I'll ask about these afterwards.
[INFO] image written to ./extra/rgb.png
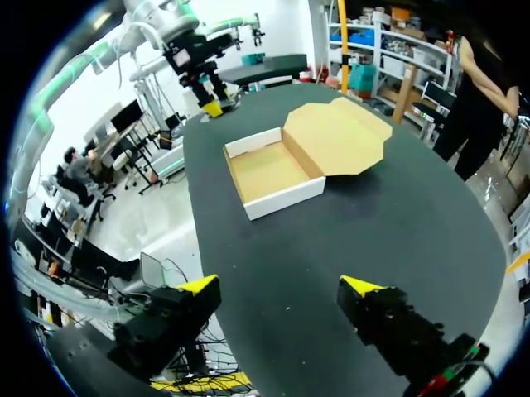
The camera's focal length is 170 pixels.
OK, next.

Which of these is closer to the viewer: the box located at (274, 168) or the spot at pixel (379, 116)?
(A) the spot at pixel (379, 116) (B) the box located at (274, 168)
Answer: B
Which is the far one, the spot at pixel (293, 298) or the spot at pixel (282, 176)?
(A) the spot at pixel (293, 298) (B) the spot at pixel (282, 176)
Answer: B
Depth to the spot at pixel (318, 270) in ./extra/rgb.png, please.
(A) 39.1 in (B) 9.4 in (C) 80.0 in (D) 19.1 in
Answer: B
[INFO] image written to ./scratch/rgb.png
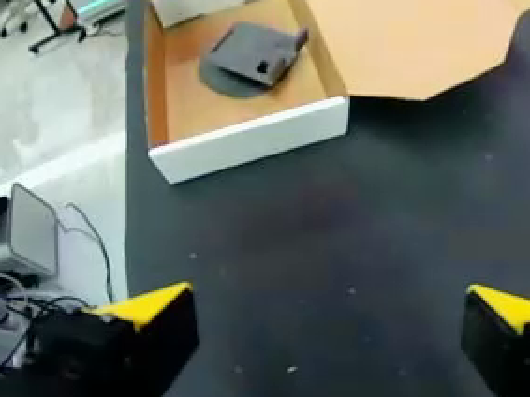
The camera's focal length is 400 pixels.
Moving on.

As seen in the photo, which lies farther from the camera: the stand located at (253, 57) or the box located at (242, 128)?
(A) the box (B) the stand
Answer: B
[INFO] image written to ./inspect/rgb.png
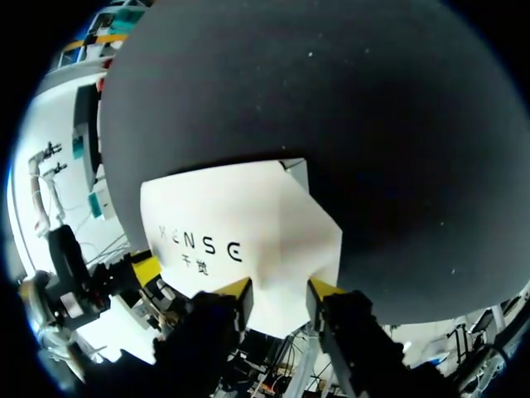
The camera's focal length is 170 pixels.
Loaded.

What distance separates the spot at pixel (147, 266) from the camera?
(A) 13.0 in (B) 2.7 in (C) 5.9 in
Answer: C
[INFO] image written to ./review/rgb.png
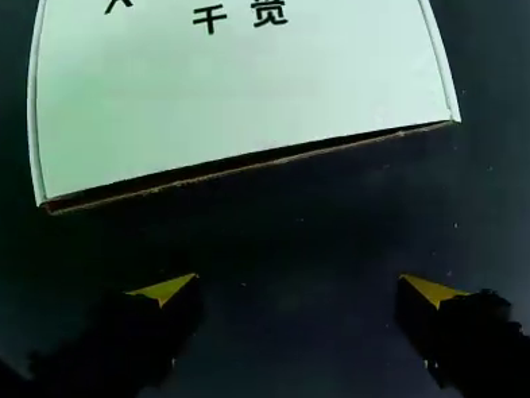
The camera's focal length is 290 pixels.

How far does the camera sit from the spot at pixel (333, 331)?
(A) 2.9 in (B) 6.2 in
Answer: B
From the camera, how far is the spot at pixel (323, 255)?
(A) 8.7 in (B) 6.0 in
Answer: B
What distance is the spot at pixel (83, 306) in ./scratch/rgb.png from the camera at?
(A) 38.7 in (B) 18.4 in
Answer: A
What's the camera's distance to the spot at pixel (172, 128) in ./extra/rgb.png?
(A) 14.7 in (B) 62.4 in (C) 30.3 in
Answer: B
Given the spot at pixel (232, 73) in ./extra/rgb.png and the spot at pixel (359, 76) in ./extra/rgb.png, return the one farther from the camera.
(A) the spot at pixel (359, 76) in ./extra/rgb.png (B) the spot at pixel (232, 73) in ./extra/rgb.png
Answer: A
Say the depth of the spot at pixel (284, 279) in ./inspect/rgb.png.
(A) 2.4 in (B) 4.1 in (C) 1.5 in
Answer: B
